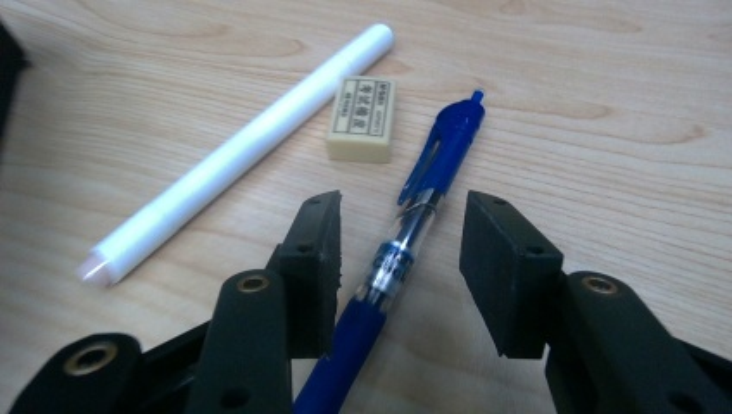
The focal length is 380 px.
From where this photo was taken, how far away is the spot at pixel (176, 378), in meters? Looks like 0.061m.
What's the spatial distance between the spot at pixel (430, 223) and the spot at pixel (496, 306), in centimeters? 4.8cm
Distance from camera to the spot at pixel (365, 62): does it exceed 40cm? no
